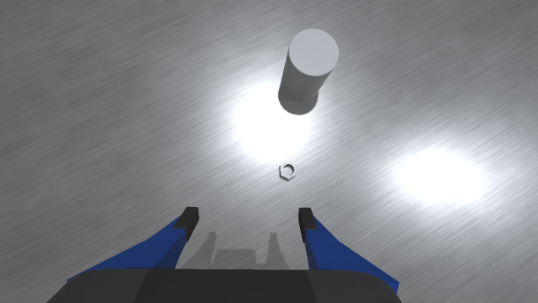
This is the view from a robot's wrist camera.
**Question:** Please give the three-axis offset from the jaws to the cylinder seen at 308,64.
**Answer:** 42 millimeters to the right, then 76 millimeters up, then 96 millimeters forward

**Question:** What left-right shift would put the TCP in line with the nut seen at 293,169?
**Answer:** 34 millimeters to the right

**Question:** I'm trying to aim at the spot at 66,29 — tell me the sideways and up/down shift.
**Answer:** 204 millimeters to the left, then 116 millimeters up

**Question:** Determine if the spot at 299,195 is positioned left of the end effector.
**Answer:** no

